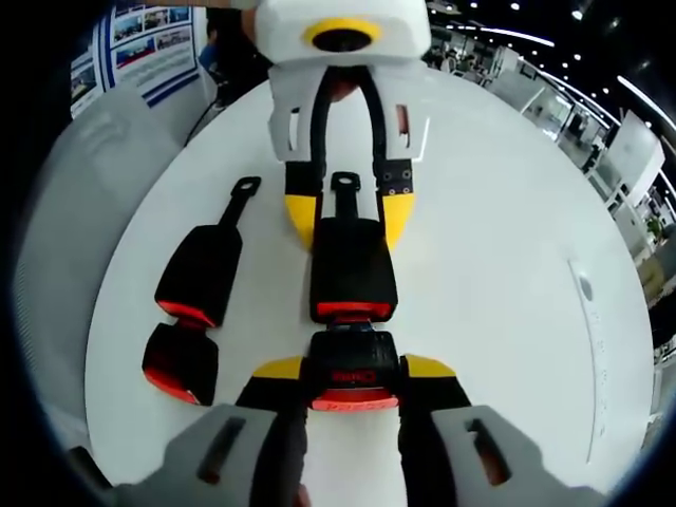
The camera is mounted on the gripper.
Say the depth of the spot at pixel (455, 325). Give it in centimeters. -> 14.6cm
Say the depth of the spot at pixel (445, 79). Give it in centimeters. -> 76.4cm
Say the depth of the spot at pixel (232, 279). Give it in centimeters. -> 14.7cm
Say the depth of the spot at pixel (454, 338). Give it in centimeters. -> 14.0cm
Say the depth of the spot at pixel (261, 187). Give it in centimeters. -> 21.1cm
